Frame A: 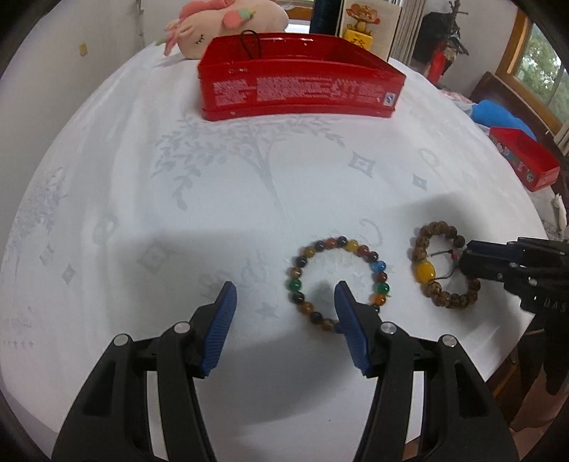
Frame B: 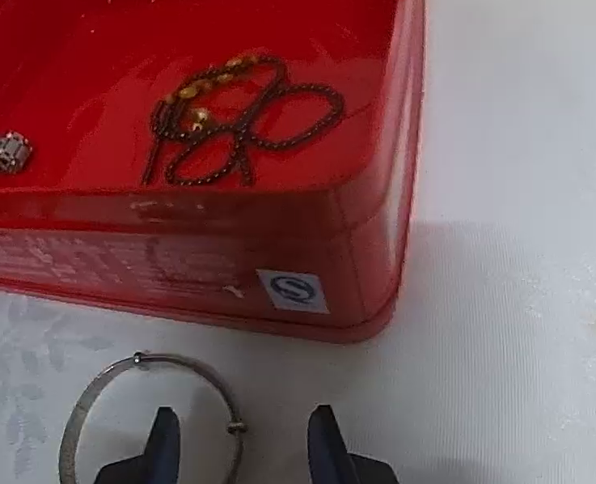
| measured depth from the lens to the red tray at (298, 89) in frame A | 19.6 cm |
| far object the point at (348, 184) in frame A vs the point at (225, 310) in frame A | the point at (348, 184) in frame A |
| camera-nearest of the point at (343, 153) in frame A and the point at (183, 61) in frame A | the point at (343, 153) in frame A |
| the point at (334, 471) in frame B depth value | 8.8 cm |
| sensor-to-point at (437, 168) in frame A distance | 19.9 cm |
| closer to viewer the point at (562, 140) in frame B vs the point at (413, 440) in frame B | the point at (413, 440) in frame B |
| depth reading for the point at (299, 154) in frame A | 18.7 cm |
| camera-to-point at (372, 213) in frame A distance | 16.0 cm |
